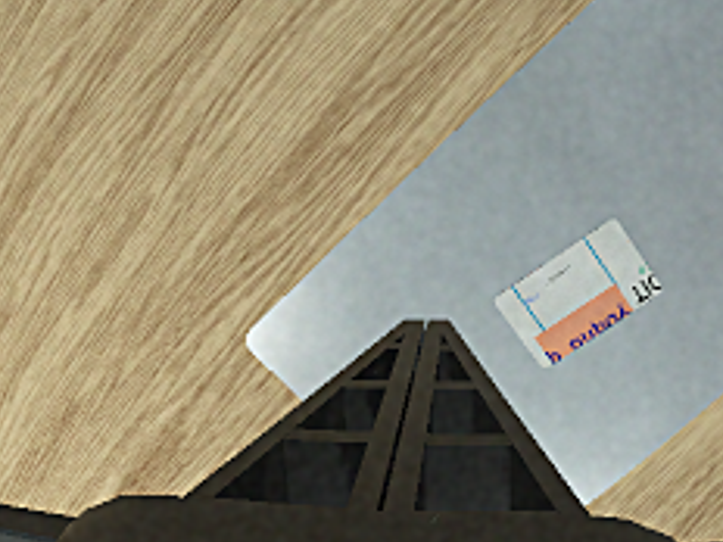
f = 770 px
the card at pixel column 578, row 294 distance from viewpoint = 43.6 cm
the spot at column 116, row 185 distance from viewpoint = 47.2 cm
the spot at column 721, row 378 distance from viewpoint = 43.4 cm
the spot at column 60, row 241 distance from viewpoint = 48.9 cm
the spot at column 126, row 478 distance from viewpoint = 52.8 cm
